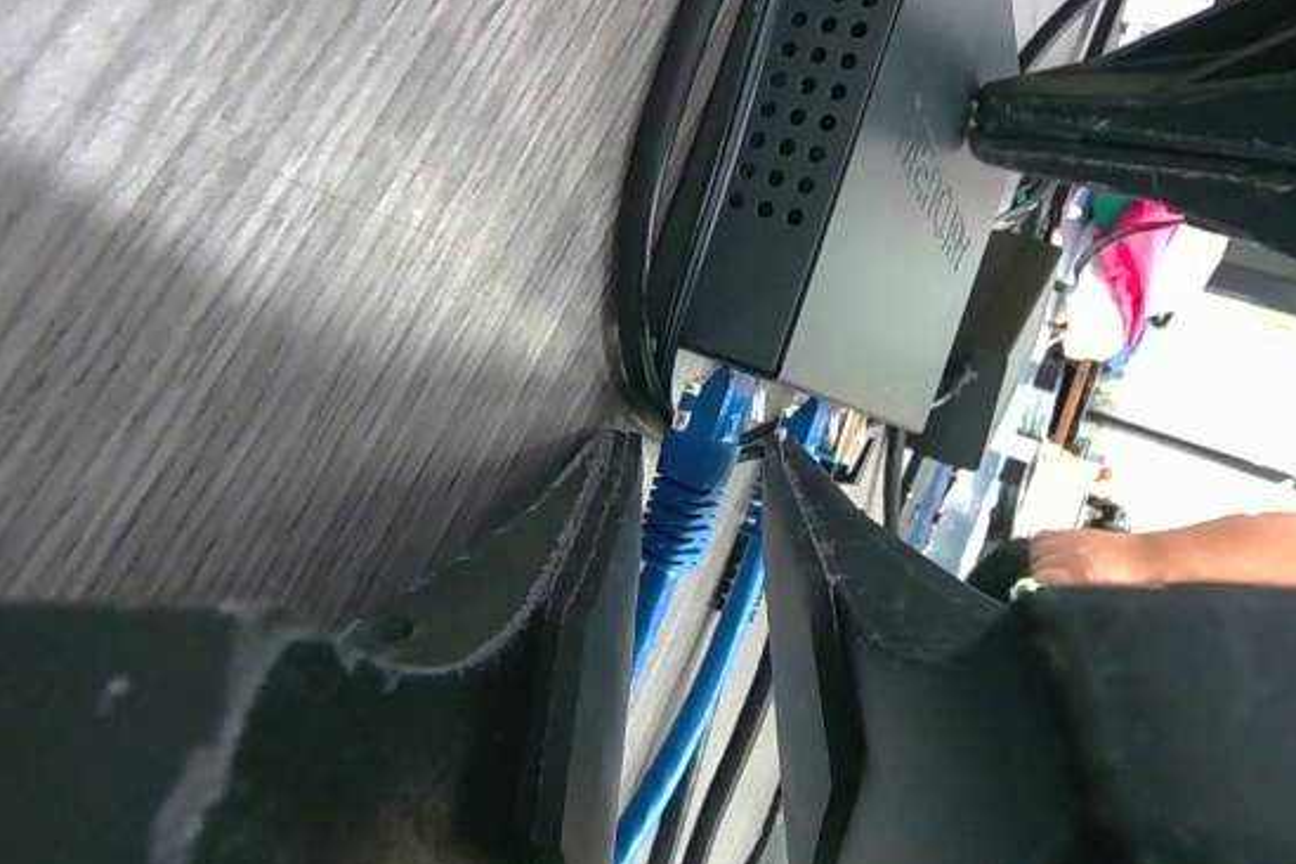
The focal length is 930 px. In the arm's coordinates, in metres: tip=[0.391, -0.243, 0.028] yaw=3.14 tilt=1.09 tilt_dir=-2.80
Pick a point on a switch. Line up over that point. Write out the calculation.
Switch: pixel (881, 74)
Going straight down, the gripper lands at: (696, 449)
Error right in the picture ≈ 0.035 m
Error up in the picture ≈ 0.054 m
Picture right, in the arm's axes = (cos(yaw), sin(yaw)) = (cos(3.14), sin(3.14)) = (-1.000, 0.002)
Picture up, in the arm's axes = (-sin(yaw), cos(yaw)) = (-0.002, -1.000)
Move = error right × picture right + error up × picture up = 0.035 × (-1.000, 0.002) + 0.054 × (-0.002, -1.000) = (-0.035, -0.054) m
Target = tip + move = (0.391, -0.243) + (-0.035, -0.054) = (0.356, -0.297) m
Distance to move = √((-0.035)² + (-0.054)²) = 0.064 m
Lined up to begin with (within 0.02 m)? 0.064 ≥ 0.02, so no
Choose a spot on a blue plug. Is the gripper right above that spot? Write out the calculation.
Blue plug: pixel (711, 414)
Going straight down, the gripper lands at: (696, 449)
Error right in the picture ≈ 0.004 m
Error up in the picture ≈ 0.004 m
Picture right, in the arm's axes = (cos(yaw), sin(yaw)) = (cos(3.14), sin(3.14)) = (-1.000, 0.002)
Picture up, in the arm's axes = (-sin(yaw), cos(yaw)) = (-0.002, -1.000)
Move = error right × picture right + error up × picture up = 0.004 × (-1.000, 0.002) + 0.004 × (-0.002, -1.000) = (-0.004, -0.004) m
Target = tip + move = (0.391, -0.243) + (-0.004, -0.004) = (0.387, -0.247) m
Distance to move = √((-0.004)² + (-0.004)²) = 0.006 m
Lined up (within 0.02 m)? 0.006 < 0.02, so yes
